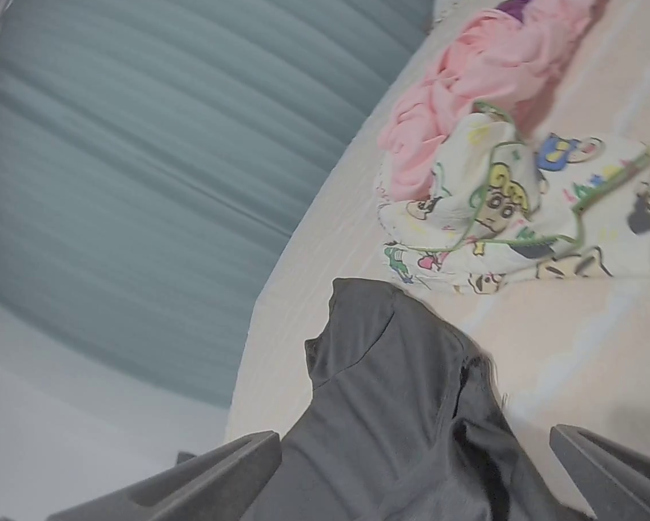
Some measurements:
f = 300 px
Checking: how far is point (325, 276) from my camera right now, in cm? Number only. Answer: 59.2
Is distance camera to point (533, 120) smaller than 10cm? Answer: No
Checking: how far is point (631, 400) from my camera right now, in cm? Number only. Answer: 7.4
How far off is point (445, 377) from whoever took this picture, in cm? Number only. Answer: 18.7
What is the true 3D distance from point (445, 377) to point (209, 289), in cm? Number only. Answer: 191.1
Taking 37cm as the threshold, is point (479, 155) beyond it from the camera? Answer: No
